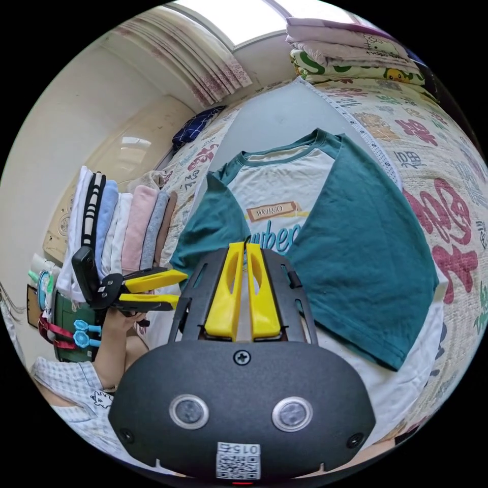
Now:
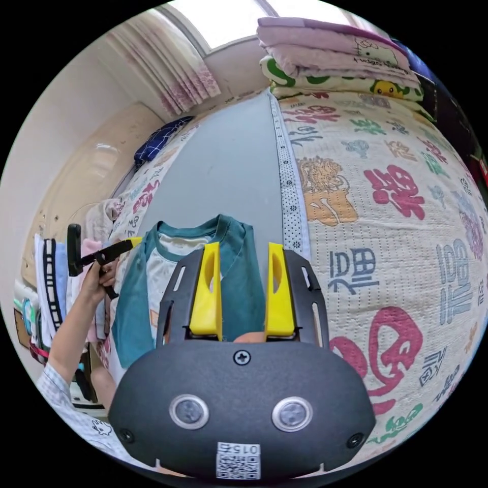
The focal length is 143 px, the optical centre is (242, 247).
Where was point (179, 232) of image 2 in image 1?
[273, 149]
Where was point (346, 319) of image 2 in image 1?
[422, 183]
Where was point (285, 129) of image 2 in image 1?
[332, 100]
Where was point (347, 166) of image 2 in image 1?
[384, 117]
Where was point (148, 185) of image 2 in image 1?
[203, 149]
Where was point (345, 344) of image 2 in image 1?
[430, 198]
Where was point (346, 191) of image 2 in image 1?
[389, 128]
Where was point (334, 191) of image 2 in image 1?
[381, 126]
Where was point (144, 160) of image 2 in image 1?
[184, 142]
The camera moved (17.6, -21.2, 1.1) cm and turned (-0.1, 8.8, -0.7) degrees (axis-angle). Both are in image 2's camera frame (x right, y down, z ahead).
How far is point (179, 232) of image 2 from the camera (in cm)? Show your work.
Match in image 1: (273, 149)
Lens distortion: too large to triangulate
Depth ~ 30.9 cm
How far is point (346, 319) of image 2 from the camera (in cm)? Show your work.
Match in image 1: (422, 183)
Lens distortion: too large to triangulate
Depth ~ 14.8 cm
